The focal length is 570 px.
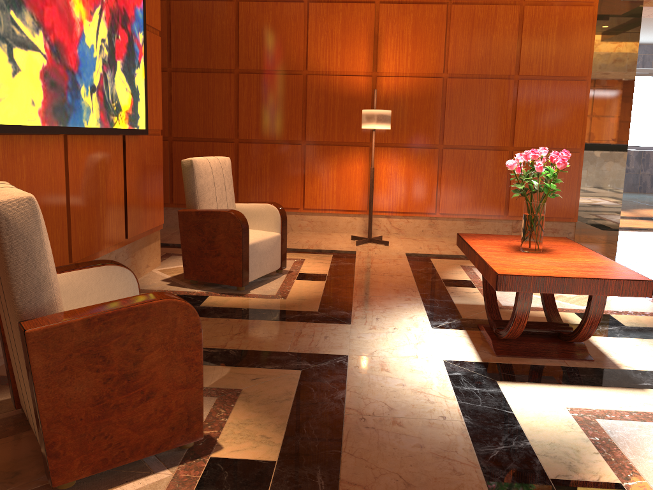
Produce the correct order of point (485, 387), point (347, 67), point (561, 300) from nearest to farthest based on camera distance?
point (485, 387) → point (561, 300) → point (347, 67)

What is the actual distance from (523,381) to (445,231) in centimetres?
407

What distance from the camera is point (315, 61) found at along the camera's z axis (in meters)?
6.50

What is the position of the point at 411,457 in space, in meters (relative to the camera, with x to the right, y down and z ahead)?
(0.31, 0.86, 2.08)

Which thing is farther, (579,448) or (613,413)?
(613,413)

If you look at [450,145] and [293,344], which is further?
[450,145]

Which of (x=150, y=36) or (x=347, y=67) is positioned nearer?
(x=150, y=36)

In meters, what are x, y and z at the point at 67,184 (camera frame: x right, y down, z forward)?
(-1.50, -0.22, 3.29)

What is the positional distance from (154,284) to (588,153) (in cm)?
500

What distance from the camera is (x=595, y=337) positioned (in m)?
3.41

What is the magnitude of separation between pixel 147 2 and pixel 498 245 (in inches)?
125

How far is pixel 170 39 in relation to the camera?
659cm

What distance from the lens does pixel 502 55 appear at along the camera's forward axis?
6.35m

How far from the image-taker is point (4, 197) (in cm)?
169

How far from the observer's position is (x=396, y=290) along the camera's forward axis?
4337 mm

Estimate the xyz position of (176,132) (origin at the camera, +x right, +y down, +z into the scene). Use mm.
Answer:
(-1780, -1071, 6726)

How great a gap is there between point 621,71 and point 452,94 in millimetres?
1885

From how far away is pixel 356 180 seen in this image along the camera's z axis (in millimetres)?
6671

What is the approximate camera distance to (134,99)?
402cm

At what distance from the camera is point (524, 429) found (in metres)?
2.30

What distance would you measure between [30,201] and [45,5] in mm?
1634

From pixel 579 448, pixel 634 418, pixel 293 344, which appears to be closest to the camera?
pixel 579 448

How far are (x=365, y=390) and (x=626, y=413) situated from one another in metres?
1.14
